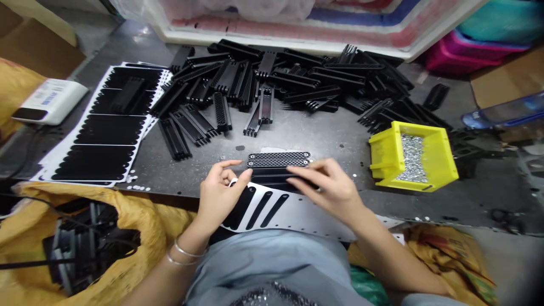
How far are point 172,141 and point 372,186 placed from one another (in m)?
0.488

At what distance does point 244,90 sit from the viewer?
1.098ft

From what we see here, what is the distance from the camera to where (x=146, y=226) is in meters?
0.252

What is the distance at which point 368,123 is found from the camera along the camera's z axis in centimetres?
36.9

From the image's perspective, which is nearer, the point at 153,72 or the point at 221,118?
the point at 221,118

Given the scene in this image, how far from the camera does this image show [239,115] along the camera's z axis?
1.166ft

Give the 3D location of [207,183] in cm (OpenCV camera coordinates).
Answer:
(-9.7, 6.3, 21.9)

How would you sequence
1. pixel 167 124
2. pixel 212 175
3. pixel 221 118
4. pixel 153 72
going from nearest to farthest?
pixel 212 175
pixel 221 118
pixel 167 124
pixel 153 72

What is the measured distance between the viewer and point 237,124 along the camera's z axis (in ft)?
1.136

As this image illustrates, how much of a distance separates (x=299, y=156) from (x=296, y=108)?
0.635ft

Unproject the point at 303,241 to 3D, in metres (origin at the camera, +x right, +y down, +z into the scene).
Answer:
(0.083, 0.258, 0.303)

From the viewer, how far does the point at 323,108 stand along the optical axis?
370 mm

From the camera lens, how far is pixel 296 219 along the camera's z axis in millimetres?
322

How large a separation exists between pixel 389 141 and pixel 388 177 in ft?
0.331

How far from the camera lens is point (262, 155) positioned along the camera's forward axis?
28.6 cm

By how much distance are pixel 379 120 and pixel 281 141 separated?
0.908ft

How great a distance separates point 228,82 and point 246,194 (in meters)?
0.350

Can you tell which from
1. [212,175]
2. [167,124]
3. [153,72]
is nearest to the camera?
[212,175]

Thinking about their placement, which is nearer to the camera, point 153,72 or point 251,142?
point 251,142

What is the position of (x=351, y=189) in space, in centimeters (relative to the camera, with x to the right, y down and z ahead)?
(11.2, 6.2, 18.0)

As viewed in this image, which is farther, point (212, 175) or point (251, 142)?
point (251, 142)

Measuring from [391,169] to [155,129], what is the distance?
1.758ft

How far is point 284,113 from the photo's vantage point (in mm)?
366
